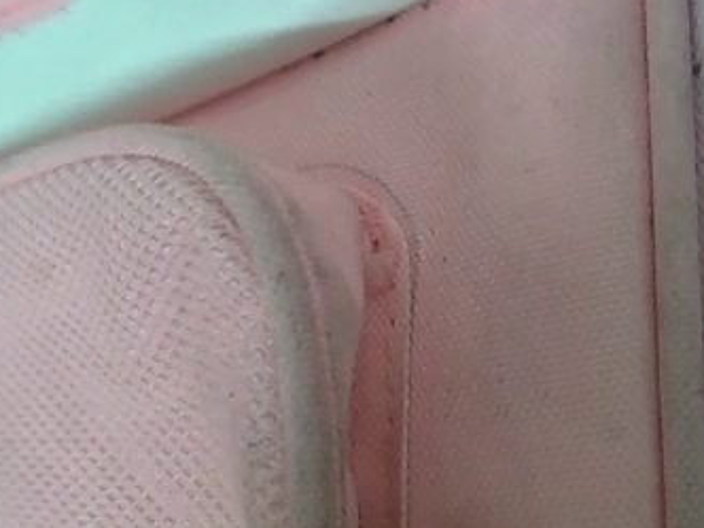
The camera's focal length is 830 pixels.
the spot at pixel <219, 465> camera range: 3.8 inches
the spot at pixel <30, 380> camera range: 4.4 inches
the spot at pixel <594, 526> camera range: 3.8 inches
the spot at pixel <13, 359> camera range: 4.5 inches
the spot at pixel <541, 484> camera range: 3.9 inches
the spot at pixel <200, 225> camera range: 3.9 inches
